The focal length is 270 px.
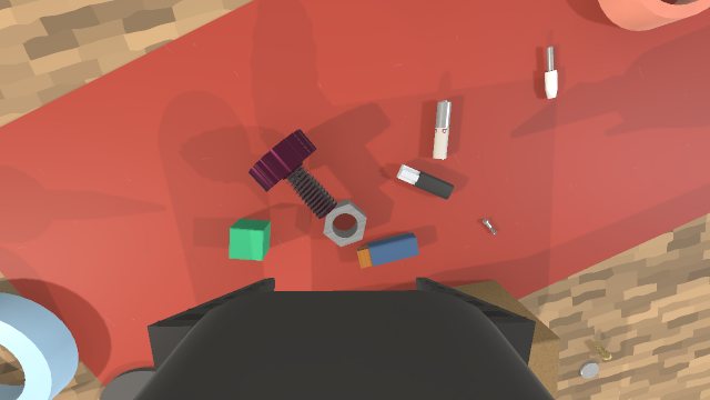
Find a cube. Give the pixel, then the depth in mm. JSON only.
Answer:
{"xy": [250, 239], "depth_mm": 206}

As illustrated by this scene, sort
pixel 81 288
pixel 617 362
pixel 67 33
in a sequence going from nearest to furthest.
pixel 67 33 < pixel 81 288 < pixel 617 362

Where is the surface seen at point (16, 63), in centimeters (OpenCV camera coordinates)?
(-23.7, -9.5, 18.9)

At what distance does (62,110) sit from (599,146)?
1.411ft

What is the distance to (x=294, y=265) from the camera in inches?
9.47

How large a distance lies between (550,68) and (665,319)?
0.300 meters

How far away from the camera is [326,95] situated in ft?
0.688

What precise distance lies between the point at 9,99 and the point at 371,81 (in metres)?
0.261

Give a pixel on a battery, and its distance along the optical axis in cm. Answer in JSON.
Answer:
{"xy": [442, 129], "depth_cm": 21.3}

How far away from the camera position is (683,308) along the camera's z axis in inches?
11.32

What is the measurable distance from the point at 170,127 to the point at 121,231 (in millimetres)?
97

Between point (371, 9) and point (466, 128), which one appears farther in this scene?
point (466, 128)

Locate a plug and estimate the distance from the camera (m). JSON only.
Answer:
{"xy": [388, 250], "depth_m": 0.229}

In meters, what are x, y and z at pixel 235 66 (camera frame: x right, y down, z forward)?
(-0.088, -0.099, 0.200)

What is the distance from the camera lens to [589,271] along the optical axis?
267 mm

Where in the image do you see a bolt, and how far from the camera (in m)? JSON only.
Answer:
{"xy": [300, 179], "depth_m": 0.192}

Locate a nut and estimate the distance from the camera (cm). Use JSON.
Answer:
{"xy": [347, 233], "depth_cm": 22.8}

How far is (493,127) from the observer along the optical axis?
22.6 cm

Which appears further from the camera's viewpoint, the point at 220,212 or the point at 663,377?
the point at 663,377

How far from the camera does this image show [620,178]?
9.69 inches

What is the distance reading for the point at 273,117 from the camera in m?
0.210

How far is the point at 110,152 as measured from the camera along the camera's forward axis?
0.207 meters
